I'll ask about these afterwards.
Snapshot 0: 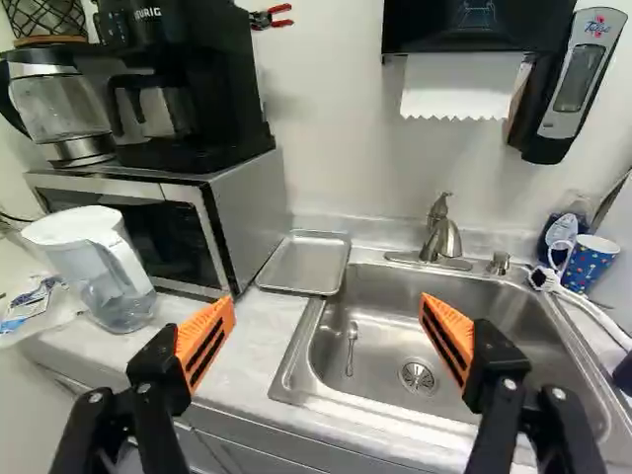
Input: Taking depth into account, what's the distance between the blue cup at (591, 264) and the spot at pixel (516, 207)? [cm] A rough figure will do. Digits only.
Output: 22
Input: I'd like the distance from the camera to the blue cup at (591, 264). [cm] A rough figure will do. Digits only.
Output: 53
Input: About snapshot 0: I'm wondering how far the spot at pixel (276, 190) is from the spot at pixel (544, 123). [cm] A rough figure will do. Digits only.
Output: 64
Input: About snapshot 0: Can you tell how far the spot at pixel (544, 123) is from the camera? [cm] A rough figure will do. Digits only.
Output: 49
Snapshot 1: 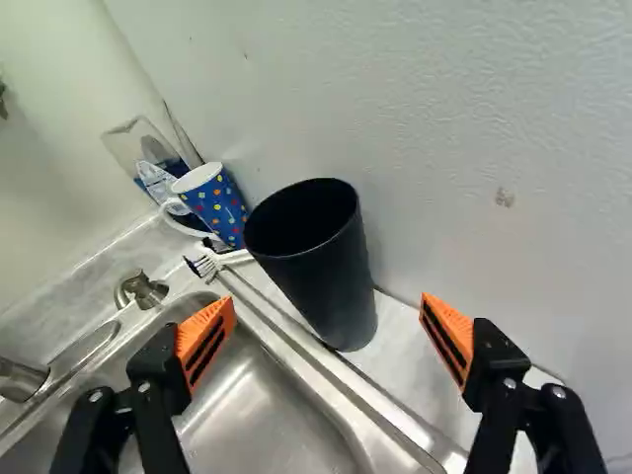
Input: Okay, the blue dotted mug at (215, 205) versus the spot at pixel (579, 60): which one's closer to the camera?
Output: spot at pixel (579, 60)
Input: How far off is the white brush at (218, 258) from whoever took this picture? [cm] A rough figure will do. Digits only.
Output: 39
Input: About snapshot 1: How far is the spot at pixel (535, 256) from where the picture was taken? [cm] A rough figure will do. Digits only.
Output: 14
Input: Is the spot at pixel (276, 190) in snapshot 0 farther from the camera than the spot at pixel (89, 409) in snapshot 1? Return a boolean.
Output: True
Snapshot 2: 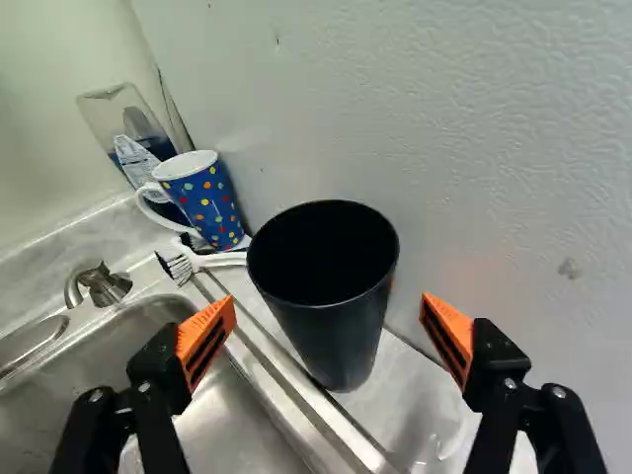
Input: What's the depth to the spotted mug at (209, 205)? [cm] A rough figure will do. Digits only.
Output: 33
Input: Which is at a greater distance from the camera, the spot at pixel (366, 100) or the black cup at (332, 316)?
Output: spot at pixel (366, 100)
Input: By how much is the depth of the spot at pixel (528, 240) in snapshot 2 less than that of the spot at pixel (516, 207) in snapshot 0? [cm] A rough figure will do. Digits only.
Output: 56
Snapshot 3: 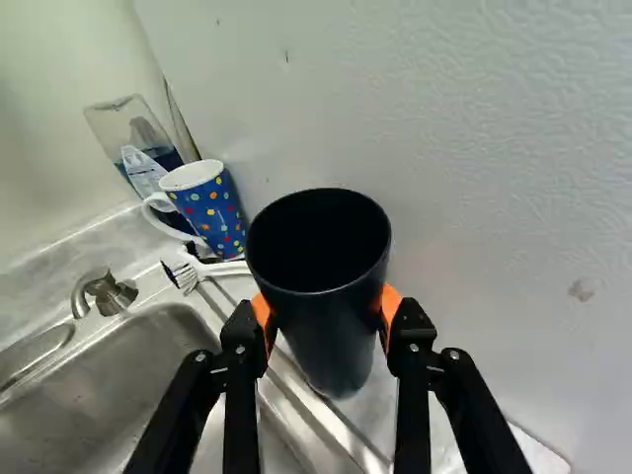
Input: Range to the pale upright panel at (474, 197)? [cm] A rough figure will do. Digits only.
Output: 12
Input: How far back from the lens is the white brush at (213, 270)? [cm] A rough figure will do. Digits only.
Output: 35
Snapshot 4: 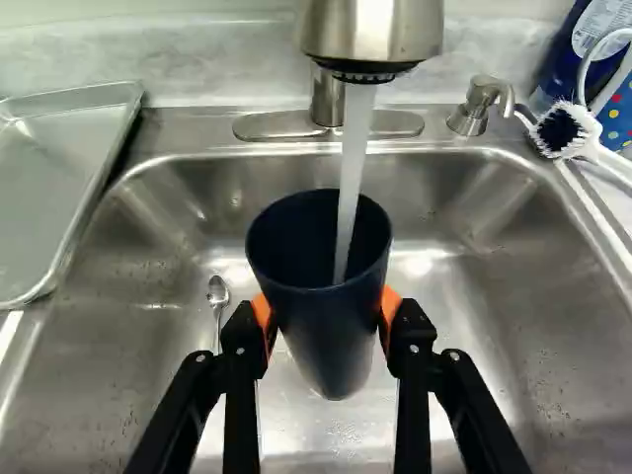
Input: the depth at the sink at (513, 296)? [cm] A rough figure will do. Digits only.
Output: 34
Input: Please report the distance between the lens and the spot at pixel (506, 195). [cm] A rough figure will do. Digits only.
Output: 32
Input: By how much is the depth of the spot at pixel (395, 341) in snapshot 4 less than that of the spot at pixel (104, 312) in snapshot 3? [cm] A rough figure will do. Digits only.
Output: 21
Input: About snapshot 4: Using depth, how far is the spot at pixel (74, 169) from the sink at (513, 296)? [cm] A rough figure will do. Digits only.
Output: 58
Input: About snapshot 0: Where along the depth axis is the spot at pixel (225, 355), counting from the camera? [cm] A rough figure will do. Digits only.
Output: 47
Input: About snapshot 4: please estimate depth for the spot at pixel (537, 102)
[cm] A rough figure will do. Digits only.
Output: 35
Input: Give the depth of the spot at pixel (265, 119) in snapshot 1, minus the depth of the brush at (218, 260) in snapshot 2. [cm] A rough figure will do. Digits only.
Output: -12
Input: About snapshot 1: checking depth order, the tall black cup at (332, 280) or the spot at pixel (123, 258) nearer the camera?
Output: tall black cup at (332, 280)
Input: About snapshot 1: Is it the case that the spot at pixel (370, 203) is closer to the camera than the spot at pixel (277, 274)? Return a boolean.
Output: False
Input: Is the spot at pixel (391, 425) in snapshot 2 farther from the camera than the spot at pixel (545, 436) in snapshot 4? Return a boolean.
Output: False
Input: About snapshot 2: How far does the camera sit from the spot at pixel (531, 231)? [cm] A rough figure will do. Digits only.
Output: 11
